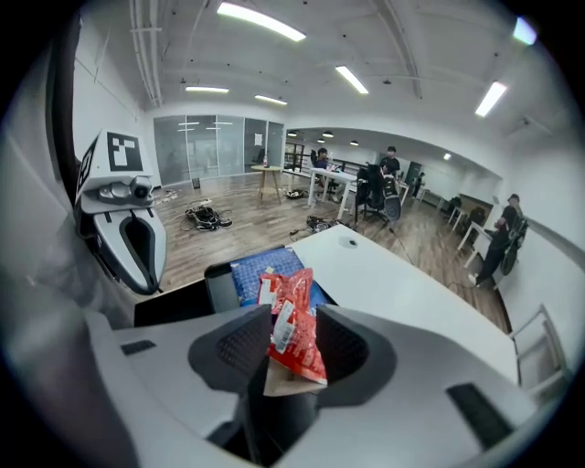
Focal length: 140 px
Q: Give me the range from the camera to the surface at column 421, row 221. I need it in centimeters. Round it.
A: 290 centimeters
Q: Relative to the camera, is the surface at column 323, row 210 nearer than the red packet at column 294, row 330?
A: nope
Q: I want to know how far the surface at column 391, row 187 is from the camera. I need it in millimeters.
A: 1932 millimeters
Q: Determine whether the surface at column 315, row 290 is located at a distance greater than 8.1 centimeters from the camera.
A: yep
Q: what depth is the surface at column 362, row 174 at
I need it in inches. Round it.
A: 78 inches
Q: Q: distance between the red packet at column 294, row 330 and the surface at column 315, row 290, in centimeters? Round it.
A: 6 centimeters
